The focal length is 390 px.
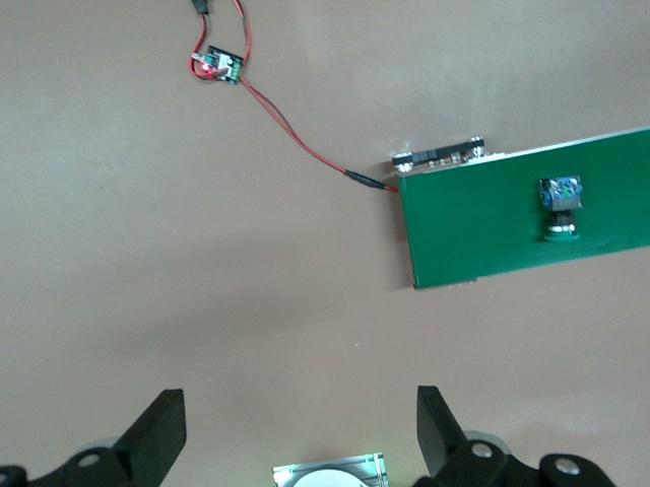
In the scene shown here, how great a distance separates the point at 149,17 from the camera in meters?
0.511

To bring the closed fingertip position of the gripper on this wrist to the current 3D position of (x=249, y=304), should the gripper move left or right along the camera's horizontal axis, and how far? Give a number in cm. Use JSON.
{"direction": "left", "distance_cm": 11.2}

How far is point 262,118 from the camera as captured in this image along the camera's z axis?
1.769 feet

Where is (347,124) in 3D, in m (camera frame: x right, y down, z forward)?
(0.027, -0.169, 0.538)

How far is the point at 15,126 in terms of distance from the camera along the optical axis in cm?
55.1

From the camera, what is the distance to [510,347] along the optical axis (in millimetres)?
614

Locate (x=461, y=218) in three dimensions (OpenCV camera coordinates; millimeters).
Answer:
(168, -37, 496)

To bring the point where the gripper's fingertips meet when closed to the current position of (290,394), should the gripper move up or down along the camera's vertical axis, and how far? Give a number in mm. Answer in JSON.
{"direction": "down", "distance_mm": 179}

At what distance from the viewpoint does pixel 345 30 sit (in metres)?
0.509

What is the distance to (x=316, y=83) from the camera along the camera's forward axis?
1.727 feet

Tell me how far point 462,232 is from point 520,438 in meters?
0.404

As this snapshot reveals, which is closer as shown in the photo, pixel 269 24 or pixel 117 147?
pixel 269 24

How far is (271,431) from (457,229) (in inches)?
17.98

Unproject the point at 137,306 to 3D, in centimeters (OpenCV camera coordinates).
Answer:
(-30.0, 9.3, 61.5)

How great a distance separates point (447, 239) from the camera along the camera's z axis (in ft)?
1.653

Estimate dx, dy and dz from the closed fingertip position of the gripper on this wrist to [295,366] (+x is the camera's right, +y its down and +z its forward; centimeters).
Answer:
(-4.3, 12.9, 46.9)

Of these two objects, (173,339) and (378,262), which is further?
(173,339)

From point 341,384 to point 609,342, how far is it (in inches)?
16.69

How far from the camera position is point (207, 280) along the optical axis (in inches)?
23.66

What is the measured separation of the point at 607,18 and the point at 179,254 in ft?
2.163

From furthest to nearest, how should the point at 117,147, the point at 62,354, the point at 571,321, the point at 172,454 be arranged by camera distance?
the point at 62,354 → the point at 571,321 → the point at 117,147 → the point at 172,454

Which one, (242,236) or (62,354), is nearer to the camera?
(242,236)

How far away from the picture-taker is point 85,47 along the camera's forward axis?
1.715ft

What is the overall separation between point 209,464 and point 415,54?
2.406ft

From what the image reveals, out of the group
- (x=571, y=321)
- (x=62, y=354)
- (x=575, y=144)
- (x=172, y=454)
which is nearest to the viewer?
(x=172, y=454)

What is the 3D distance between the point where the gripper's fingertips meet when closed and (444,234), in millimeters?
382
